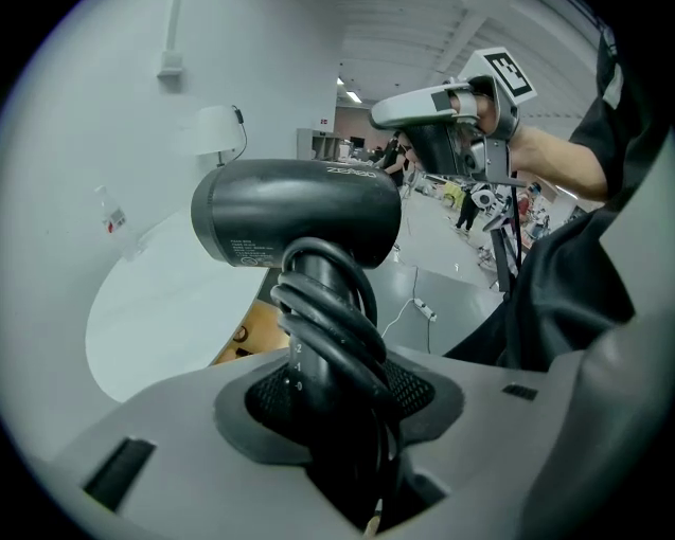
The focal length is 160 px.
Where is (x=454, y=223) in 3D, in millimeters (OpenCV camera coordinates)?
(2499, -993, 2933)

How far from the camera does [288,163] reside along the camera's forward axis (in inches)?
3.61

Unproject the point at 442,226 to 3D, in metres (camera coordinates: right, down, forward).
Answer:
(2.061, -0.868, 2.770)

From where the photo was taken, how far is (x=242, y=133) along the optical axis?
1.474 feet

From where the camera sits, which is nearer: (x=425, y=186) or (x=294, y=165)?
(x=294, y=165)

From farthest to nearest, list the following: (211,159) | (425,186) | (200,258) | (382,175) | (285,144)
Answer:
(425,186), (285,144), (211,159), (200,258), (382,175)

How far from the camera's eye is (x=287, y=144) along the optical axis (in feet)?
3.166

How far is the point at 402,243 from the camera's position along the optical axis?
2.202m

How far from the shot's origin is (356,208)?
3.63 inches

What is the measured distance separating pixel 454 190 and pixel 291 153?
4.062 m

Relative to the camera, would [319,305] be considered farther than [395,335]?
No

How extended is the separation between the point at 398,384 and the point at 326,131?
5.954 feet

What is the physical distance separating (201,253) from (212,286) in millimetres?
123

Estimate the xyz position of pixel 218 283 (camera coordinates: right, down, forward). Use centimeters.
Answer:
(-22.7, 2.5, 26.5)

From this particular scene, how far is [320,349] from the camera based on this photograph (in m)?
0.071

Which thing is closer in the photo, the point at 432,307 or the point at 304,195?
the point at 304,195

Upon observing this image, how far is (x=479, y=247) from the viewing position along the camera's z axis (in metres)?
2.386

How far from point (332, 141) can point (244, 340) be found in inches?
73.72

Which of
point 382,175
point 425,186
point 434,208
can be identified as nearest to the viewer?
point 382,175

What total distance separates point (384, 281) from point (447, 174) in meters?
1.209

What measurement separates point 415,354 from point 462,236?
351.4 cm

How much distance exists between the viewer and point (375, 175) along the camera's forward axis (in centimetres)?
9.6

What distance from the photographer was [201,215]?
8.4cm
